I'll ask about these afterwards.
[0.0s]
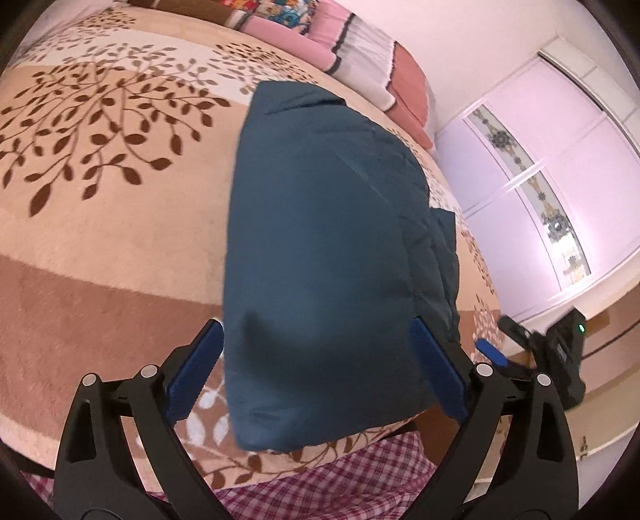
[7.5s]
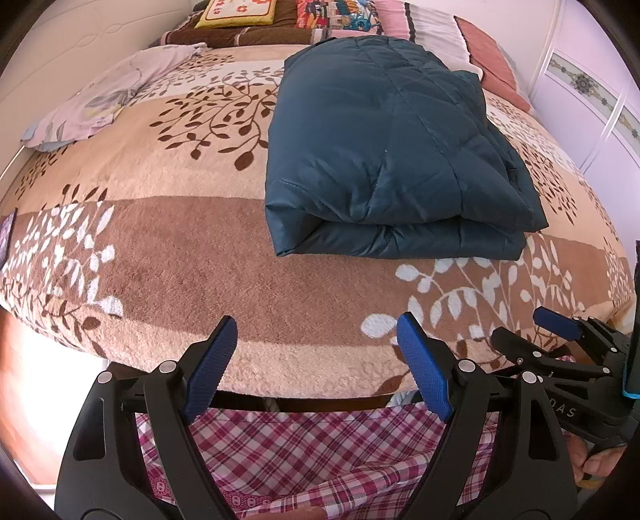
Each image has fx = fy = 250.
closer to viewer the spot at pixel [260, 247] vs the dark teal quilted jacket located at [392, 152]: the dark teal quilted jacket located at [392, 152]
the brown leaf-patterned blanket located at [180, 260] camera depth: 19.3 centimeters
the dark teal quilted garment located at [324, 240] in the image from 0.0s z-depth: 14.4 centimeters
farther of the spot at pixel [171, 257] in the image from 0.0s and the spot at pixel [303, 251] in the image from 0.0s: the spot at pixel [171, 257] in the image from 0.0s
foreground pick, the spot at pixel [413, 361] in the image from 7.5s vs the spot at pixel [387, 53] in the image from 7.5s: the spot at pixel [413, 361] in the image from 7.5s
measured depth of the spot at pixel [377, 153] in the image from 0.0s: 18.4 centimeters
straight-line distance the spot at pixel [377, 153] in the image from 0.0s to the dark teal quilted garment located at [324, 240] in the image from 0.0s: 9.6 centimeters
